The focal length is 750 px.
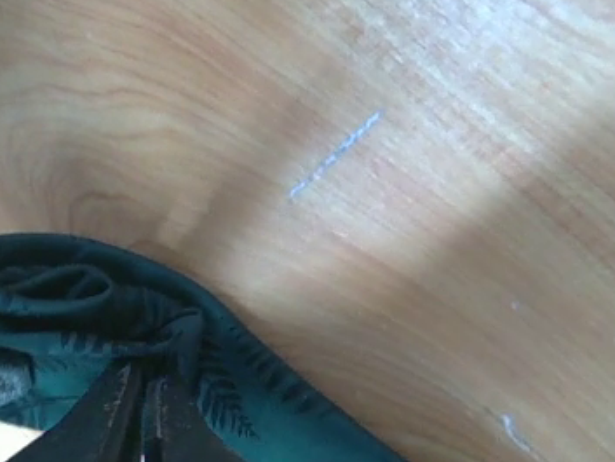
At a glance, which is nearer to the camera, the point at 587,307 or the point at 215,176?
the point at 587,307

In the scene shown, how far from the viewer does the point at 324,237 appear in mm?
136

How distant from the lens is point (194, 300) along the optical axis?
14.5 centimetres

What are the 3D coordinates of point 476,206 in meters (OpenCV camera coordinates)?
(0.026, -0.004, 0.124)

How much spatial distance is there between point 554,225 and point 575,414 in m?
0.031

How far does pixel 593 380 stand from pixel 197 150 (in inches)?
3.05

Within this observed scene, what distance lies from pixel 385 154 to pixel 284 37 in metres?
0.026

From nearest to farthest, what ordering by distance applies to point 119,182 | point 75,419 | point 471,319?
point 75,419 < point 471,319 < point 119,182

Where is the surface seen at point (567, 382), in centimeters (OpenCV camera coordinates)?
(4.0, 2.4, 12.6)

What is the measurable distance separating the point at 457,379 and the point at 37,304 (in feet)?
0.244

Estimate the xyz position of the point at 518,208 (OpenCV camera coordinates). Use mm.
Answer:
(31, -3, 122)

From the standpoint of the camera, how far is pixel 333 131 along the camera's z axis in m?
0.130

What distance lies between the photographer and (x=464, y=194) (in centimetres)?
12.4

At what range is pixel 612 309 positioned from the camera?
120mm

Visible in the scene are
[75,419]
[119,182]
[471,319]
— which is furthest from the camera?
[119,182]

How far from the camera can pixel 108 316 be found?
133 mm

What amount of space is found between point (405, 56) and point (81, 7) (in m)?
0.064

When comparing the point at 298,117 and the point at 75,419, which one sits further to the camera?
the point at 298,117

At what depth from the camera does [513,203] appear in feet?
0.399

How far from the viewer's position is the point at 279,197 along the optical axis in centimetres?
13.7

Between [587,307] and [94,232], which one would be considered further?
[94,232]

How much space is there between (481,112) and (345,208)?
0.089ft

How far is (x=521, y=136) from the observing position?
0.118 meters
